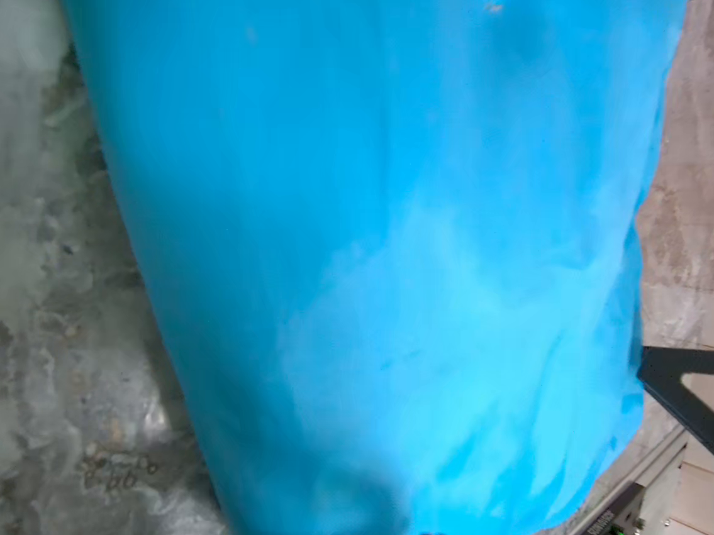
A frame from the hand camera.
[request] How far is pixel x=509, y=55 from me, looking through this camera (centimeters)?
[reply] about 9.2 cm
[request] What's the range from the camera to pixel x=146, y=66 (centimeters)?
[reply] about 6.7 cm
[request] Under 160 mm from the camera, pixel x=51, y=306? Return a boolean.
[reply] true
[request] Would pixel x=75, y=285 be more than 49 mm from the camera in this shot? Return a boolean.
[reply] true
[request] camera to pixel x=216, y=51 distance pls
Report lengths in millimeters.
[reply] about 67 mm
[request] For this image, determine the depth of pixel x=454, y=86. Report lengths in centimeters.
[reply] about 8.4 cm
